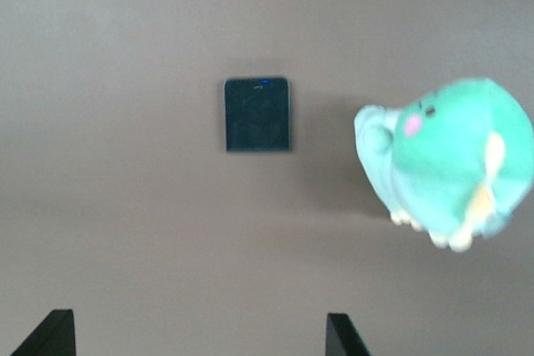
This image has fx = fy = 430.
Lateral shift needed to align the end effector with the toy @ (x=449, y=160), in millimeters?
Right: 173mm.
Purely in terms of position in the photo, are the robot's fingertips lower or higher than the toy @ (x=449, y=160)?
Lower.
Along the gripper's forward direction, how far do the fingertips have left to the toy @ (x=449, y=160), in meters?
0.156m.
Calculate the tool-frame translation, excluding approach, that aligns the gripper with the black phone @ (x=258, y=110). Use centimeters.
Right: 4.3cm, up: 8.7cm.
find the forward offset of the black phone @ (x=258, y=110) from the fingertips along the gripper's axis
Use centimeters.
33.5cm.
